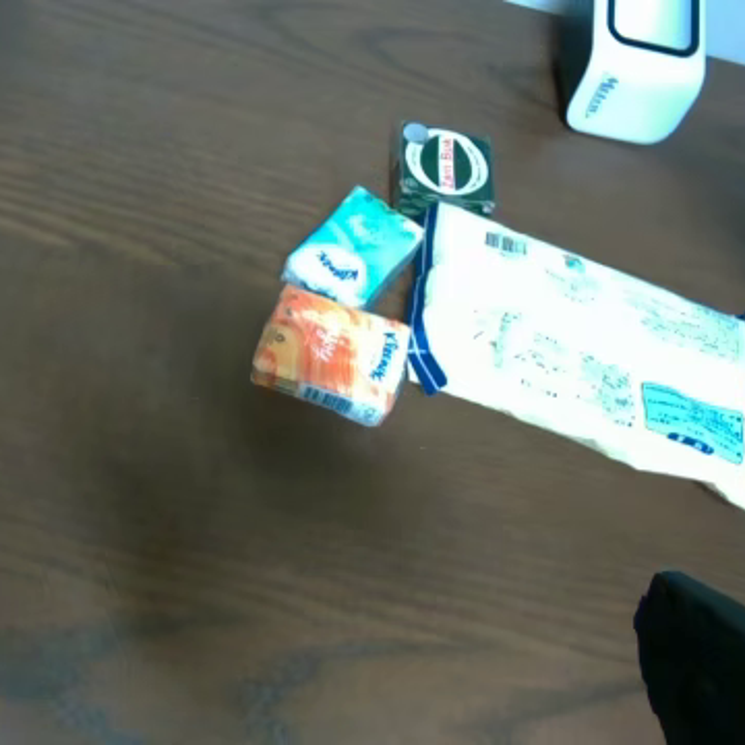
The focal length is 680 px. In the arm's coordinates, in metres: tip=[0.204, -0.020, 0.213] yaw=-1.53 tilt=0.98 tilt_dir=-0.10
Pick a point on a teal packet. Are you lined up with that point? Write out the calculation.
Teal packet: pixel (356, 251)
Where the gripper would land if lowered vertically: (199, 699)
Offset right in the image ≈ 0.066 m
Offset up in the image ≈ 0.222 m
Image right, in the arm's axes = (cos(yaw), sin(yaw)) = (cos(-1.53), sin(-1.53)) = (0.041, -0.999)
Image up, in the arm's axes = (-sin(yaw), cos(yaw)) = (0.999, 0.041)
Move = offset right * image right + offset up * image up = 0.066 * (0.041, -0.999) + 0.222 * (0.999, 0.041) = (0.224, -0.057) m
New position = tip + move = (0.204, -0.020) + (0.224, -0.057) = (0.428, -0.077) m
Distance to move = sqrt(0.224^2 + (-0.057)^2) = 0.231 m
Lined up (within 0.02 m)? 0.231 >= 0.02, so no
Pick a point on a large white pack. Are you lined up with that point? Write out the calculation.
Large white pack: pixel (559, 342)
Where the gripper would land if lowered vertically: (199, 699)
Offset right in the image ≈ 0.175 m
Offset up in the image ≈ 0.173 m
Image right, in the arm's axes = (cos(yaw), sin(yaw)) = (cos(-1.53), sin(-1.53)) = (0.041, -0.999)
Image up, in the arm's axes = (-sin(yaw), cos(yaw)) = (0.999, 0.041)
Move = offset right * image right + offset up * image up = 0.175 * (0.041, -0.999) + 0.173 * (0.999, 0.041) = (0.180, -0.168) m
New position = tip + move = (0.204, -0.020) + (0.180, -0.168) = (0.384, -0.188) m
Distance to move = sqrt(0.180^2 + (-0.168)^2) = 0.246 m
Lined up (within 0.02 m)? 0.246 >= 0.02, so no
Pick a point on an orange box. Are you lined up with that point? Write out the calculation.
Orange box: pixel (330, 359)
Where the gripper would land if lowered vertically: (199, 699)
Offset right in the image ≈ 0.051 m
Offset up in the image ≈ 0.156 m
Image right, in the arm's axes = (cos(yaw), sin(yaw)) = (cos(-1.53), sin(-1.53)) = (0.041, -0.999)
Image up, in the arm's axes = (-sin(yaw), cos(yaw)) = (0.999, 0.041)
Move = offset right * image right + offset up * image up = 0.051 * (0.041, -0.999) + 0.156 * (0.999, 0.041) = (0.158, -0.045) m
New position = tip + move = (0.204, -0.020) + (0.158, -0.045) = (0.362, -0.065) m
Distance to move = sqrt(0.158^2 + (-0.045)^2) = 0.164 m
Lined up (within 0.02 m)? 0.164 >= 0.02, so no
